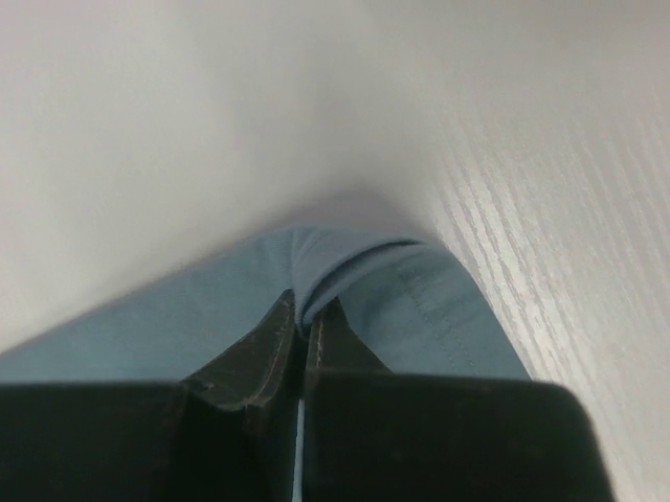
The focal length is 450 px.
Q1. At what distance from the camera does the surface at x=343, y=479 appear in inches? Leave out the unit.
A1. 1.2

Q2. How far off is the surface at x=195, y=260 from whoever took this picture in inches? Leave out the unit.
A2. 7.3

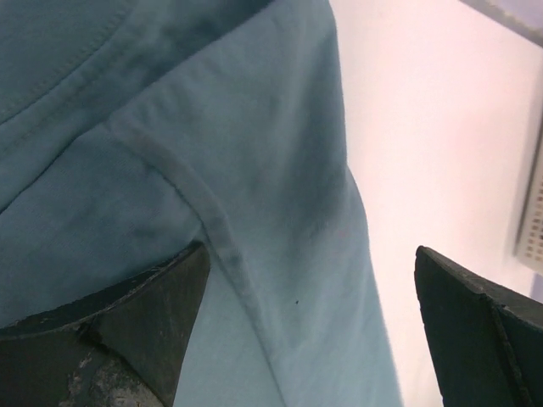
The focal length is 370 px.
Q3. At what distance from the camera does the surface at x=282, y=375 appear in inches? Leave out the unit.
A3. 7.7

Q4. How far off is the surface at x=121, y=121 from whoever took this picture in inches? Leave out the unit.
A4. 4.8

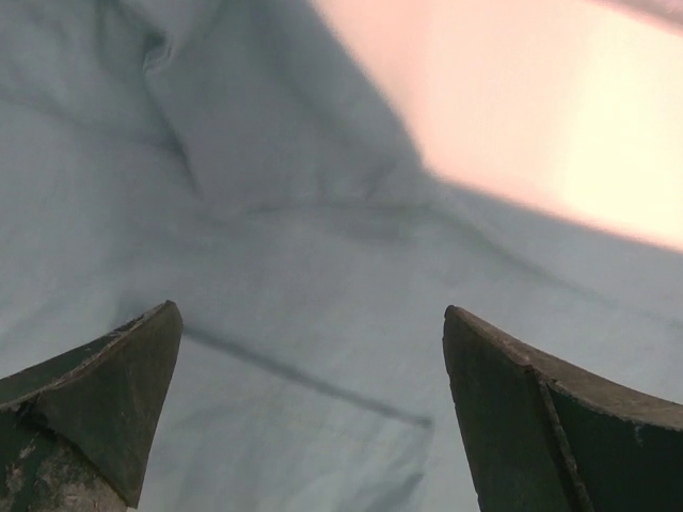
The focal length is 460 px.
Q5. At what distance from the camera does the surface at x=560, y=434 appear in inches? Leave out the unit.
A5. 3.1

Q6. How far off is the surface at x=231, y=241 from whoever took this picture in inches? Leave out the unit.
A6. 8.4

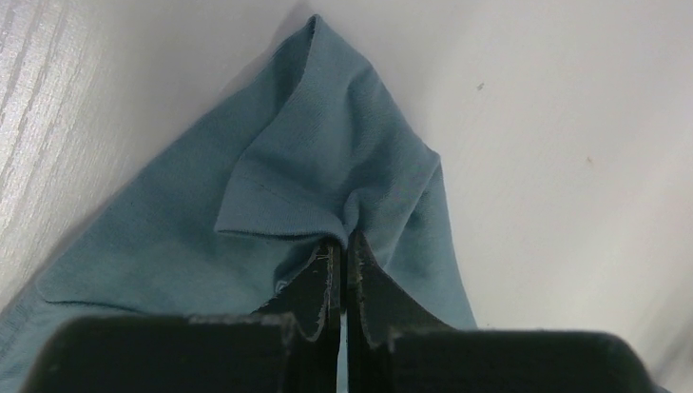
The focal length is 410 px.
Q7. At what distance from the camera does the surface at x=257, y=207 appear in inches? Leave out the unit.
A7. 5.6

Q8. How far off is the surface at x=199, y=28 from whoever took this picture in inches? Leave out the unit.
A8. 4.6

